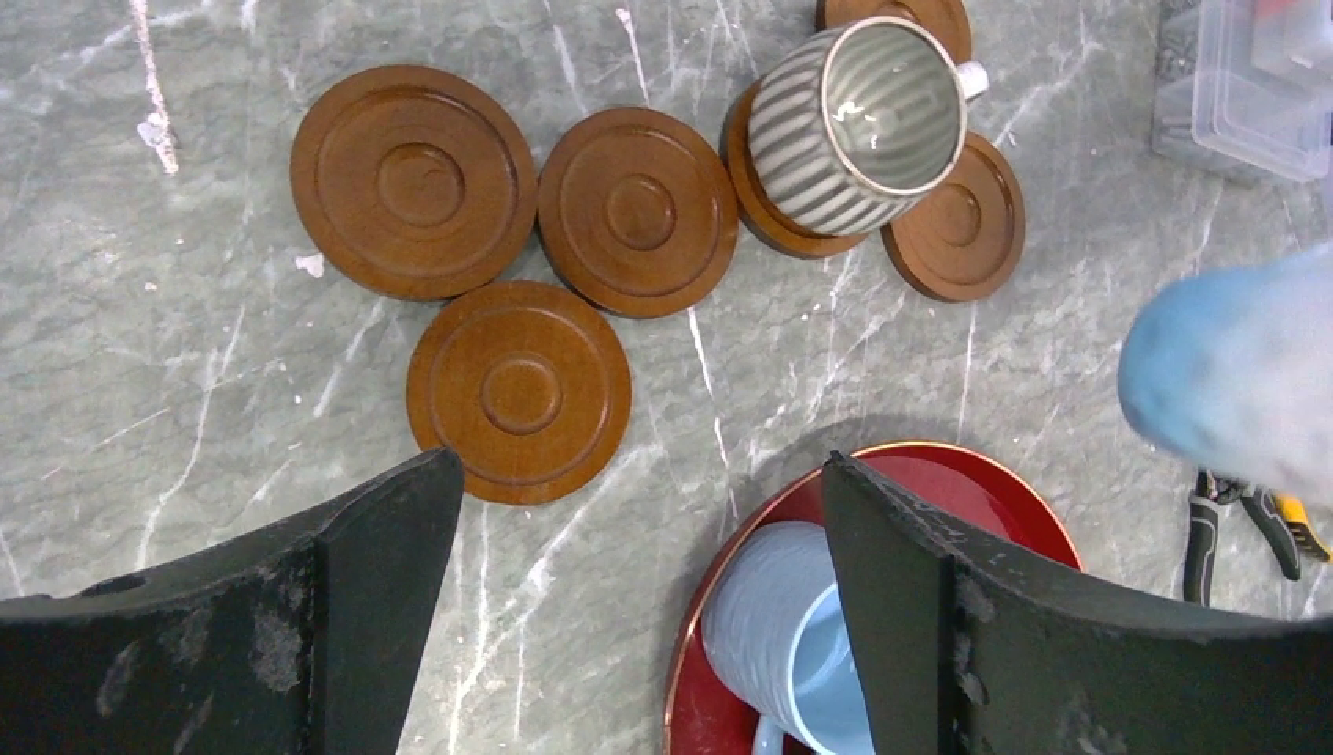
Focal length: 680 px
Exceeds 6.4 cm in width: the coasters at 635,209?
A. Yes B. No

A.

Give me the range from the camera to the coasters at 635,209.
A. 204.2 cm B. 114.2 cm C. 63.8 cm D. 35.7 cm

D.

